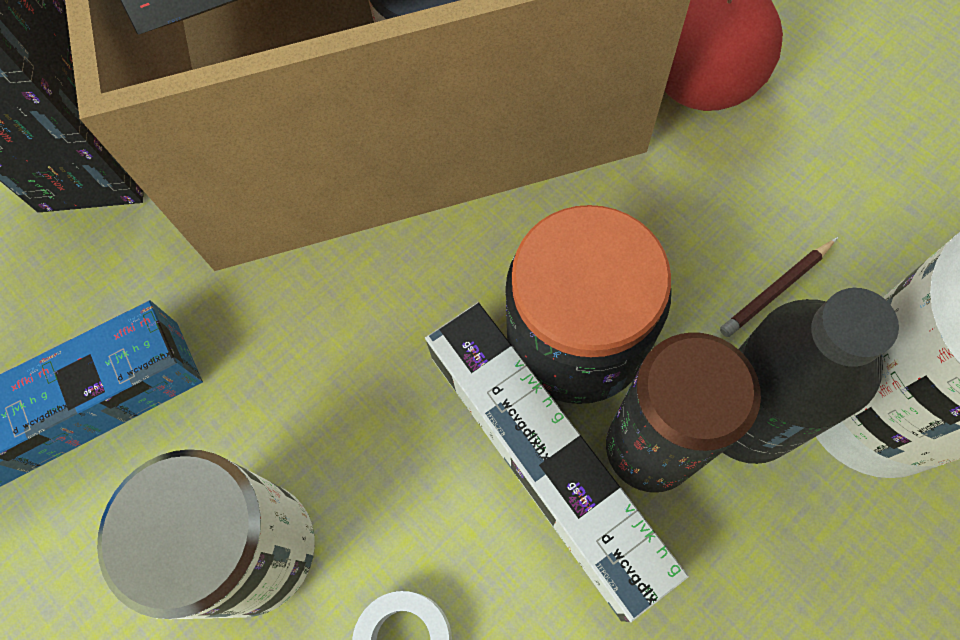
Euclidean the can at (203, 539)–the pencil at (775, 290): 35.5 cm
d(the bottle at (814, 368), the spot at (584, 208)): 13.9 cm
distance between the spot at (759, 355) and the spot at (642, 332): 5.5 cm
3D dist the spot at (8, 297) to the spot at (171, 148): 21.1 cm
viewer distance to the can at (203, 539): 34.6 cm
